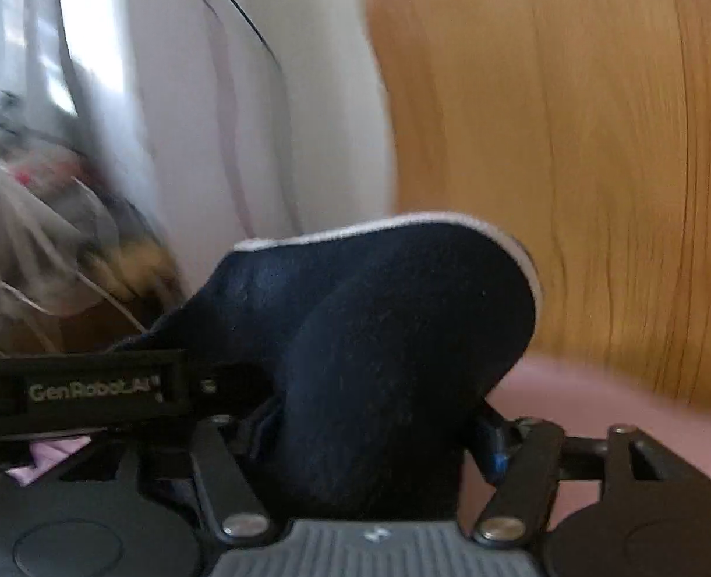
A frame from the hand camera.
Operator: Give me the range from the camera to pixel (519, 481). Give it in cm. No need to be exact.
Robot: approx. 7cm
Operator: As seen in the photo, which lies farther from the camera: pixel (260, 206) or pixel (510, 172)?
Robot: pixel (260, 206)
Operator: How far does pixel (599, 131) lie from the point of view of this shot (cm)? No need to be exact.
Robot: approx. 21cm
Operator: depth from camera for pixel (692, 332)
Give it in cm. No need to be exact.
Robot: approx. 20cm
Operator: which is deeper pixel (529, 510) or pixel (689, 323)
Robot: pixel (689, 323)
